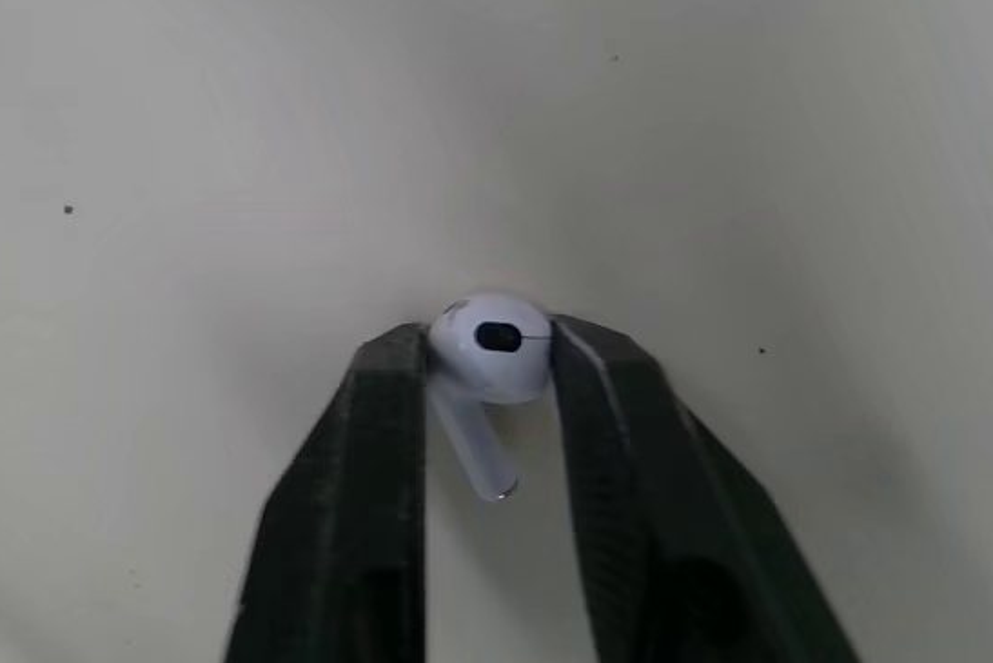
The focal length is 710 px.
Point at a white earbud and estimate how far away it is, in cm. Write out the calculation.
Location: (485, 333)
Endpoints: (477, 490), (493, 293)
Size in the image = √((493 - 477)² + (490 - 293)²) = 198 px
Actual size ≈ 2.8 cm
Depth = focal length · actual size / size in the image = 710 · 2.8 / 198 = 10.0 cm
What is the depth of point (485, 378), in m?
0.094
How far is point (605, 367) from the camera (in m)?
0.079
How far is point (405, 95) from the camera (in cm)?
10.0
